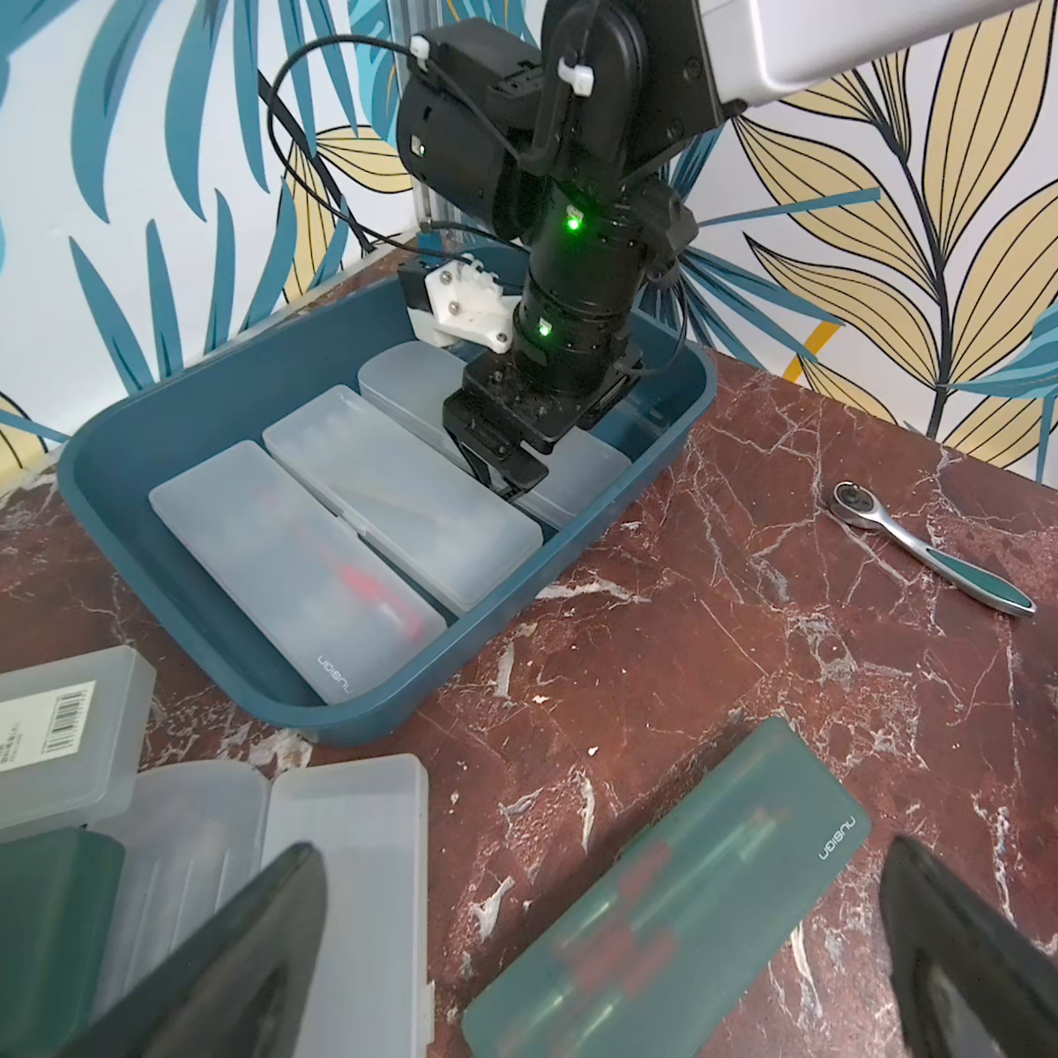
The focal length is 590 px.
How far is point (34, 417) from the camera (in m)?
0.422
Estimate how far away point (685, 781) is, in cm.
32.3
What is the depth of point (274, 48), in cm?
47.4
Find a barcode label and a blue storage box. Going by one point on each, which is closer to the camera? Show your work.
Barcode label: at (4, 736), depth ≈ 26.3 cm
Blue storage box: at (210, 409), depth ≈ 38.0 cm
Depths: 26.3 < 38.0
Closer: barcode label
